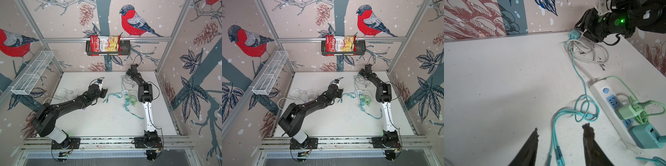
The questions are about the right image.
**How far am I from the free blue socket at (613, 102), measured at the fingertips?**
My estimate: 23.2 cm.

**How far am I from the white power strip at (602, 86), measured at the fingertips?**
My estimate: 23.6 cm.

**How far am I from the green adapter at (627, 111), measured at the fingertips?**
My estimate: 20.6 cm.

